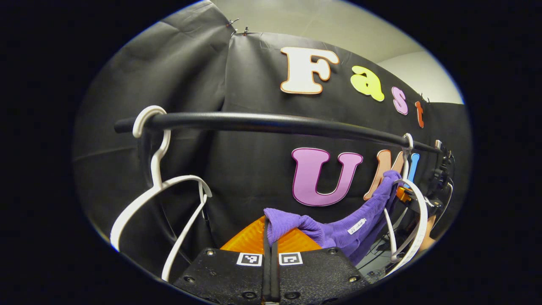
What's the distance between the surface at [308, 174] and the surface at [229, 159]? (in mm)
The estimated distance from the surface at [229, 159] to the surface at [308, 174] is 303 mm.
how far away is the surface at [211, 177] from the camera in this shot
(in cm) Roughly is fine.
The distance from the camera to the surface at [211, 177] is 45 cm.
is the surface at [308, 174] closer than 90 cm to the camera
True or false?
True
